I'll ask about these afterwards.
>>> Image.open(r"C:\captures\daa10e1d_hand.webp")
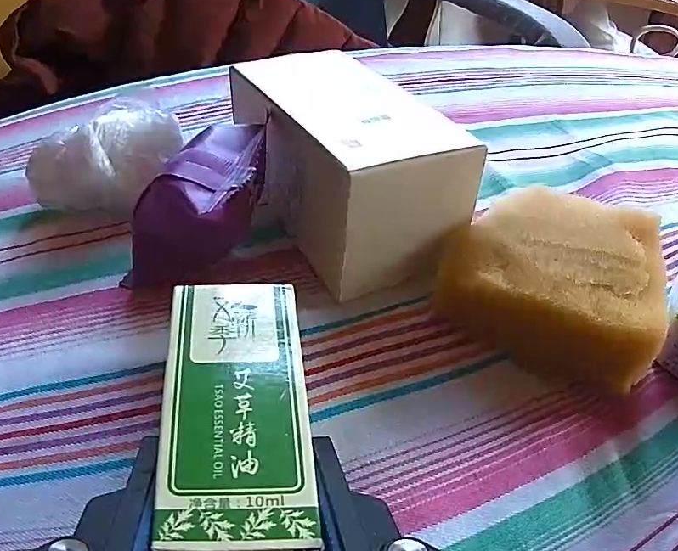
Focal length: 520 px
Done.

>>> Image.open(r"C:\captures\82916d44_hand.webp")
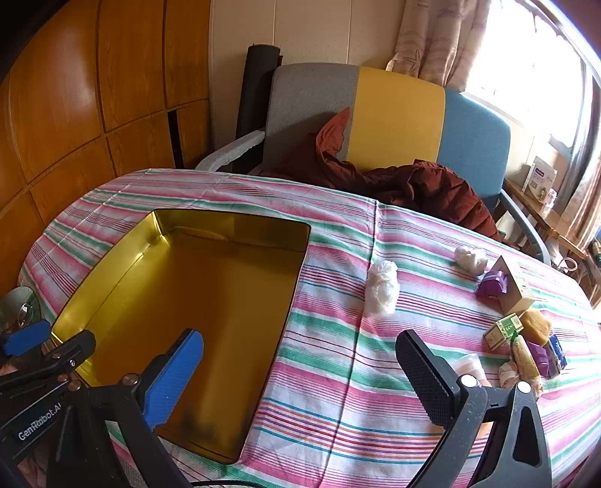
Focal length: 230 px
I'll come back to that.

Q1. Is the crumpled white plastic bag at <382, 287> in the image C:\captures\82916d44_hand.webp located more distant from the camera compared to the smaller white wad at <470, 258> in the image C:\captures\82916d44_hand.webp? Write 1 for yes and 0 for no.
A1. 0

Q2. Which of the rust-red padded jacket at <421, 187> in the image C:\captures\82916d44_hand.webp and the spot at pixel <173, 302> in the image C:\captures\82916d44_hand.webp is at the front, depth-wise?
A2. the spot at pixel <173, 302> in the image C:\captures\82916d44_hand.webp

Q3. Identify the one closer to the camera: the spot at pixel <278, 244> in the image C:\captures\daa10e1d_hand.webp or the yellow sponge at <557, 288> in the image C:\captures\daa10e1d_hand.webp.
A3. the yellow sponge at <557, 288> in the image C:\captures\daa10e1d_hand.webp

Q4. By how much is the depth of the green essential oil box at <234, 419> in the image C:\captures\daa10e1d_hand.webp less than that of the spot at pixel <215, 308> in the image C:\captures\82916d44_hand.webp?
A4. 0.157 metres

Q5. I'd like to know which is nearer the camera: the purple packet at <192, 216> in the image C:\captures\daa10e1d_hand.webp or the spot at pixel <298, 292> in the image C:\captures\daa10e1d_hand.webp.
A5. the purple packet at <192, 216> in the image C:\captures\daa10e1d_hand.webp

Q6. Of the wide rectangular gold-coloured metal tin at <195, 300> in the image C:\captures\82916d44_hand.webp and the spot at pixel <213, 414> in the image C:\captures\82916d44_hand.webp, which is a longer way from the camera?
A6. the wide rectangular gold-coloured metal tin at <195, 300> in the image C:\captures\82916d44_hand.webp

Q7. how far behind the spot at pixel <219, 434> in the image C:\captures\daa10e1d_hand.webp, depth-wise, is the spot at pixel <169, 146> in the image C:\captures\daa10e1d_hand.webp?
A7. 0.101 metres

